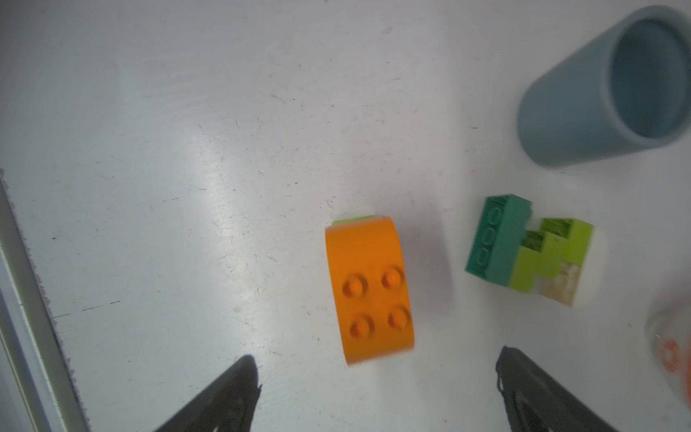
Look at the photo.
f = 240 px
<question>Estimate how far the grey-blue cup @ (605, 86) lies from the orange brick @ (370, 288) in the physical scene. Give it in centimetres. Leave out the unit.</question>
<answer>16.3</answer>
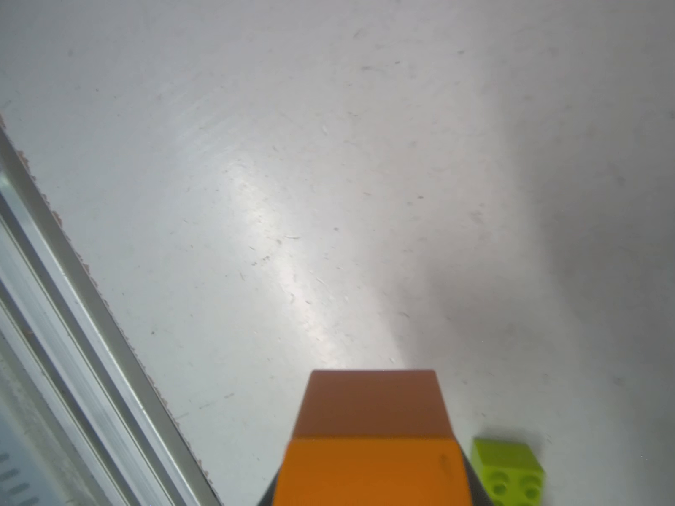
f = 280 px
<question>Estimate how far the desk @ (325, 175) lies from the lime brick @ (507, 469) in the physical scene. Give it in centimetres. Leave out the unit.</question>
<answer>16.5</answer>
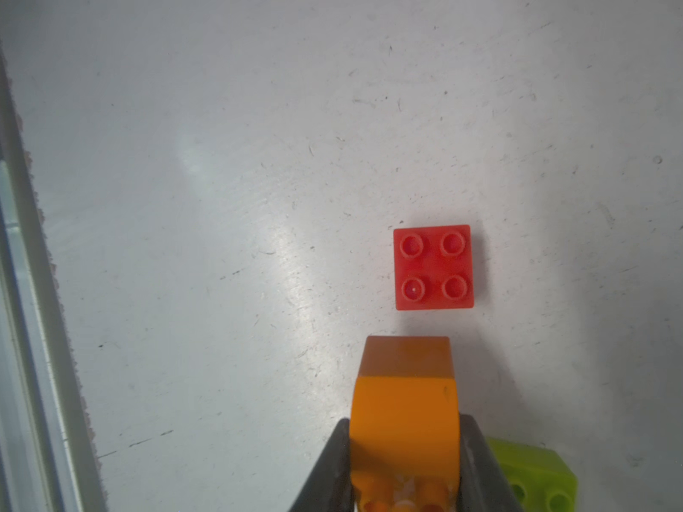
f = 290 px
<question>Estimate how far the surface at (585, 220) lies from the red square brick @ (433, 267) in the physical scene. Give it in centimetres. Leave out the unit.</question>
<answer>7.2</answer>
